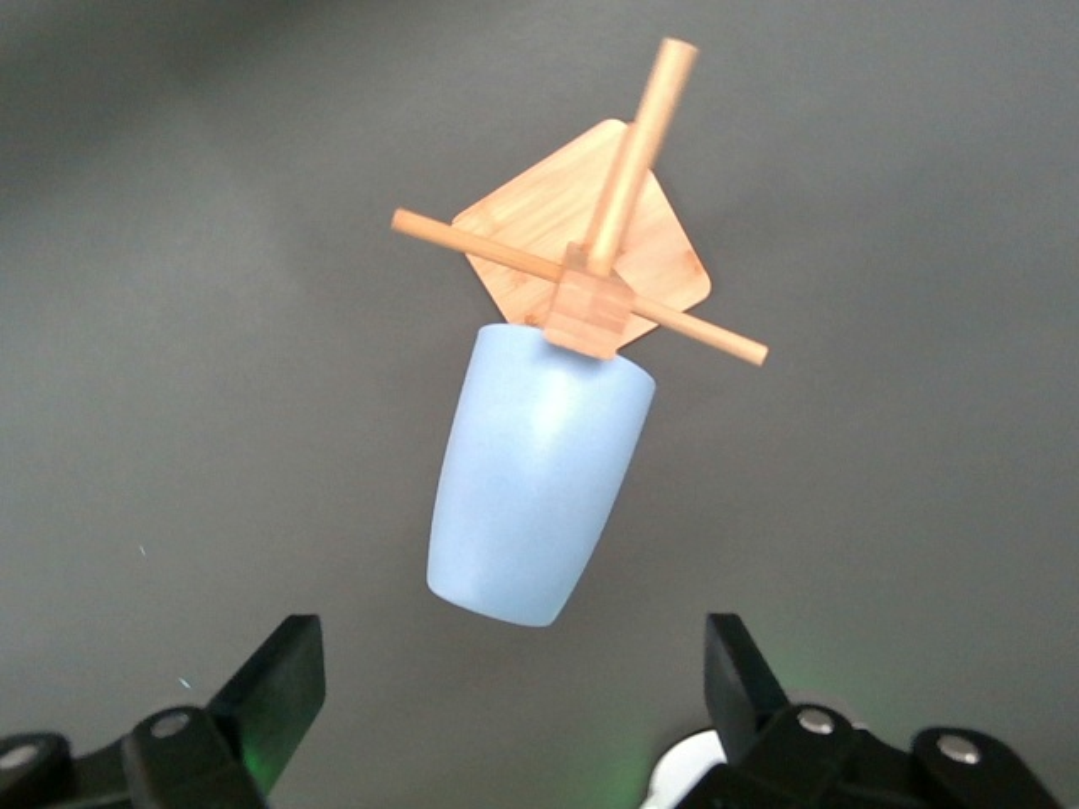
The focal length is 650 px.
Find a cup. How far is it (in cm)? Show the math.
Location: (548, 420)
Opposite edges: (446, 450), (611, 505)
Apparent size = sqrt((611 - 446)^2 + (505 - 450)^2) = 174 px
True size: about 6.9 cm
Depth = focal length * true size / apparent size = 650 * 6.9 / 174 = 25.8 cm
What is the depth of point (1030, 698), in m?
0.633
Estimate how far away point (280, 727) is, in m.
0.128
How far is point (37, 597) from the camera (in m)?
0.647
